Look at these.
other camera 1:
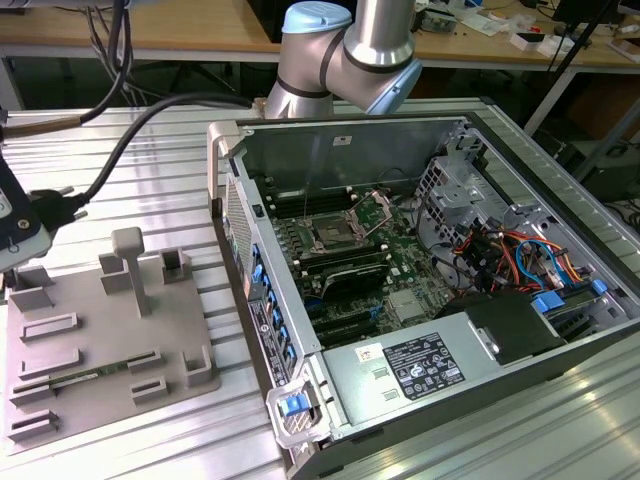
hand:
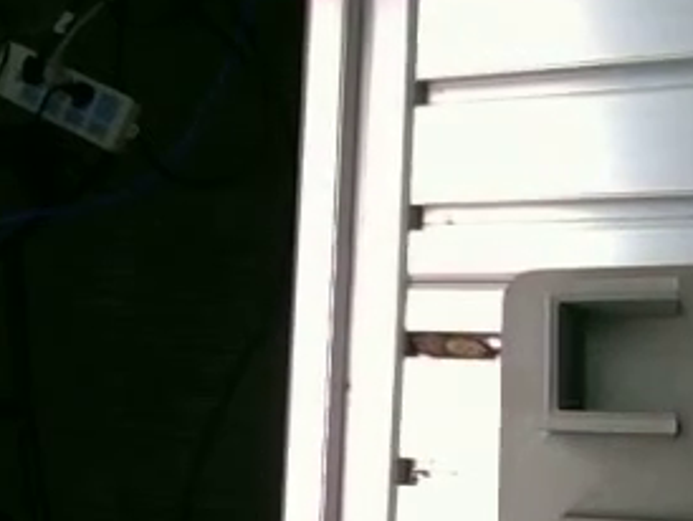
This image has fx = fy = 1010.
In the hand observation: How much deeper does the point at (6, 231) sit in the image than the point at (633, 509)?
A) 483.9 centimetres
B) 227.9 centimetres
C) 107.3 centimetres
C
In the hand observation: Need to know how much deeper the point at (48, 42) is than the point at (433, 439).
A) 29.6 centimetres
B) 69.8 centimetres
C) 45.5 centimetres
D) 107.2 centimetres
D
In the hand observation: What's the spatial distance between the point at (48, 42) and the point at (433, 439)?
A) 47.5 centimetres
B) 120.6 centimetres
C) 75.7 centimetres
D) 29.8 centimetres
B
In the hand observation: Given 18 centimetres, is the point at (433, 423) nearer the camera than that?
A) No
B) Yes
A
